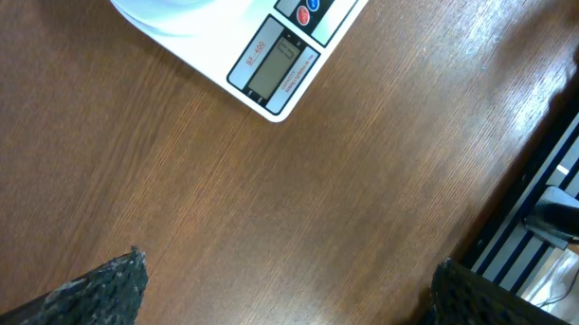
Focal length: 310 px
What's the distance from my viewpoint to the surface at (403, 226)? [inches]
I'd say 12.0 inches.
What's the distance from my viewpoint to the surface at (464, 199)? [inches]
I'd say 12.0 inches.
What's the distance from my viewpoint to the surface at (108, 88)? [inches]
I'd say 11.3 inches.
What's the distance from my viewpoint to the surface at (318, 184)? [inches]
I'd say 11.8 inches.
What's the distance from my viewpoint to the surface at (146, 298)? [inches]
I'd say 12.1 inches.
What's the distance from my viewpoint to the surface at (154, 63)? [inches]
I'd say 11.2 inches.
